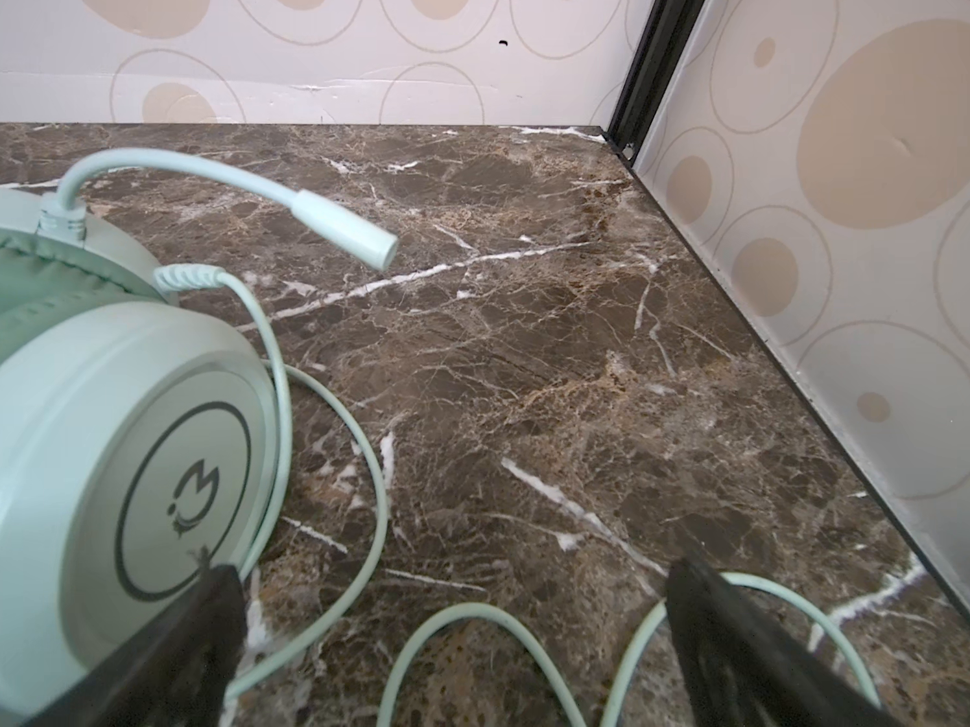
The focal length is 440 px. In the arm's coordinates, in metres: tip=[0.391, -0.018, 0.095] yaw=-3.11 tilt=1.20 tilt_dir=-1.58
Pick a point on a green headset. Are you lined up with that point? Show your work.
Green headset: pixel (72, 453)
Going straight down, the gripper lands at: (431, 647)
Offset right in the image ≈ -0.080 m
Offset up in the image ≈ 0.019 m
Image right, in the arm's axes = (cos(yaw), sin(yaw)) = (cos(-3.11), sin(-3.11)) = (-1.000, -0.032)
Image up, in the arm's axes = (-sin(yaw), cos(yaw)) = (0.032, -1.000)
Move = offset right × image right + offset up × image up = -0.080 × (-1.000, -0.032) + 0.019 × (0.032, -1.000) = (0.081, -0.016) m
Goal = tip + move = (0.391, -0.018) + (0.081, -0.016) = (0.472, -0.034) m
Length of the move = √(0.081² + (-0.016)²) = 0.083 m
Lined up (within 0.02 m)? 0.083 ≥ 0.02, so no
